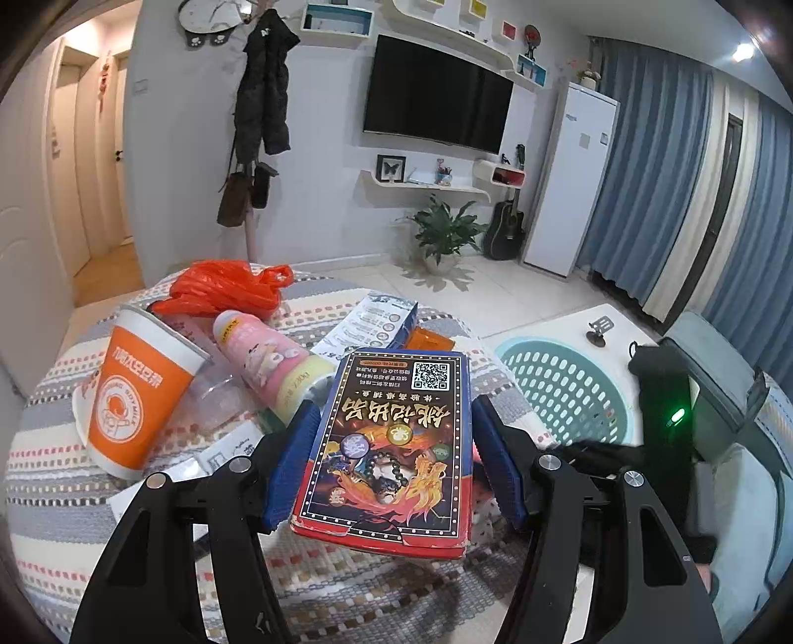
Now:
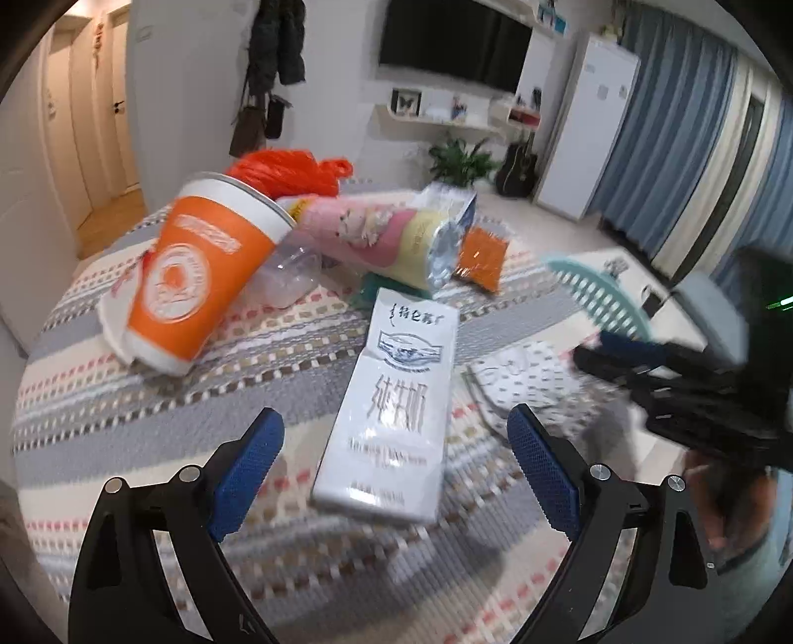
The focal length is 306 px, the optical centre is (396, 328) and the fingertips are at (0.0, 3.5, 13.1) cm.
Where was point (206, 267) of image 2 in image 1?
[138, 399]
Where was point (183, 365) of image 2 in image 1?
[134, 473]
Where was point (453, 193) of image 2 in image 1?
[390, 303]
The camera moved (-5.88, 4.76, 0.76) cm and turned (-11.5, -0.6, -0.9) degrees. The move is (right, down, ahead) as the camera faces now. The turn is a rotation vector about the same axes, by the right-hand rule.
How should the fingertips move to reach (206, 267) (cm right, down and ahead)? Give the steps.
Same point in image 1: (138, 399)
Lens distortion: too large to triangulate
Estimated depth ≈ 13.8 cm
Right of the camera ≈ -10.2 cm
Down from the camera ≈ -3.3 cm
Offset = (right, down, depth) − fingertips = (-10.2, -3.3, 13.8) − (0.0, 3.5, 13.1) = (-10.2, -6.8, 0.7) cm
Between the fingers? no
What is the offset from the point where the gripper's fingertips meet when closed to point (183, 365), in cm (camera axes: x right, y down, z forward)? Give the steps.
Same point in image 1: (134, 473)
Lens distortion: too large to triangulate
Estimated depth ≈ 14.5 cm
Right of the camera ≈ -12.4 cm
Down from the camera ≈ 2.2 cm
Offset = (right, down, depth) − fingertips = (-12.4, 2.2, 14.5) − (0.0, 3.5, 13.1) = (-12.4, -1.3, 1.4) cm
Between the fingers? no
